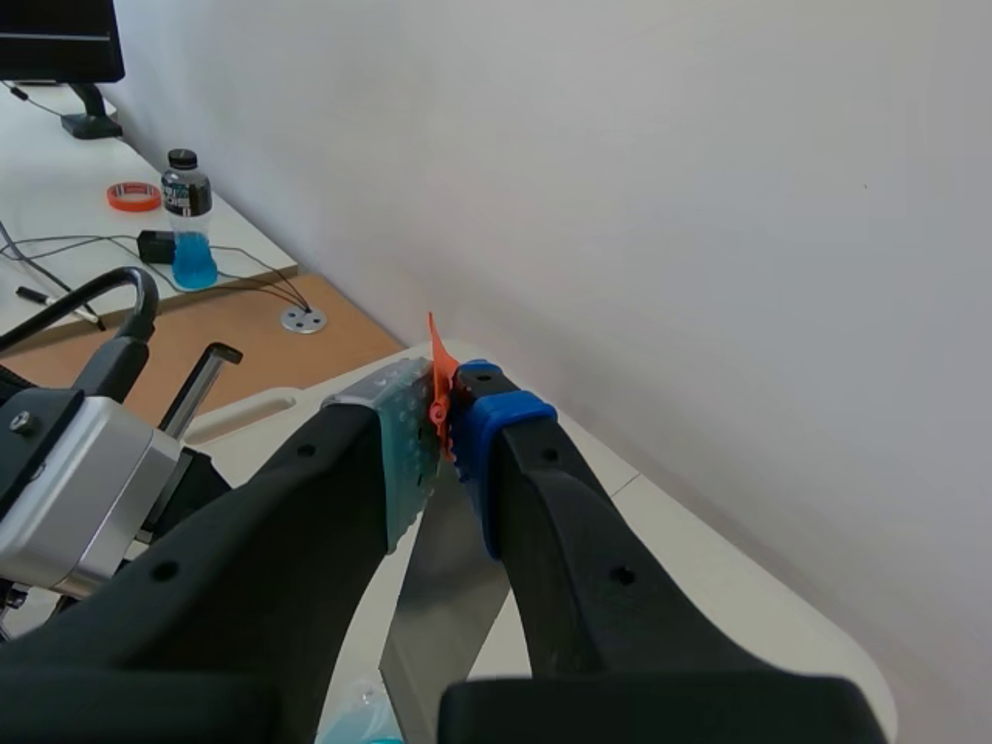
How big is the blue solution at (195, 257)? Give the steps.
Real span ≈ 9.1 cm
Edge pixels: (195, 233), (195, 289)
Span in the image = 289 - 233 = 56 px
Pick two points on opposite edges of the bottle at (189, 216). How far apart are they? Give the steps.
Real span ≈ 22.1 cm
Edge pixels: (181, 150), (198, 287)
Span in the image = √((198 - 181)² + (287 - 150)²) = 138 px
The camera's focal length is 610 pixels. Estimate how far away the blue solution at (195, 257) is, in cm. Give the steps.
Depth = focal length · real span / span in the image = 610 · 9.1 / 56 = 99.1 cm
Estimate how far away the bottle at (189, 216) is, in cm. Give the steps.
Depth = focal length · real span / span in the image = 610 · 22.1 / 138 = 97.7 cm
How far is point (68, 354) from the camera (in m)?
0.845
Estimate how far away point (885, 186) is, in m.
0.498
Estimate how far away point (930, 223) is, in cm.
48.7
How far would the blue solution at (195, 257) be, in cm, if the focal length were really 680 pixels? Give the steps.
Depth = focal length · real span / span in the image = 680 · 9.1 / 56 = 110.5 cm
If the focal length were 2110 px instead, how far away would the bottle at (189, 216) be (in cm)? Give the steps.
Depth = focal length · real span / span in the image = 2110 · 22.1 / 138 = 337.9 cm
